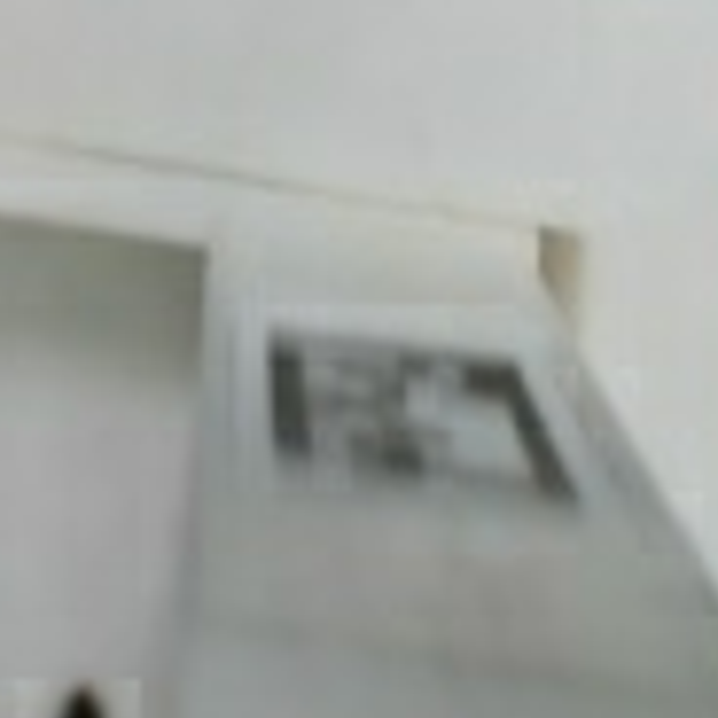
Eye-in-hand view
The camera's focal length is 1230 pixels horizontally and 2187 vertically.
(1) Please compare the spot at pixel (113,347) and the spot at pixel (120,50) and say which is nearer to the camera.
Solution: The spot at pixel (120,50).
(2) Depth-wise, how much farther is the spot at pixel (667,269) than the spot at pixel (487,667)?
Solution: Roughly 5.5 centimetres.
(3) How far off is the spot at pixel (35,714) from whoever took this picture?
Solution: Roughly 15.3 centimetres.
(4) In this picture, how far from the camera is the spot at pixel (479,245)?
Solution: Roughly 12.2 centimetres.
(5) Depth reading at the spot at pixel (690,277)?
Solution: Roughly 12.3 centimetres.
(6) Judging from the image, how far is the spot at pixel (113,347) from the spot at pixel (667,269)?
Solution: Roughly 6.4 centimetres.
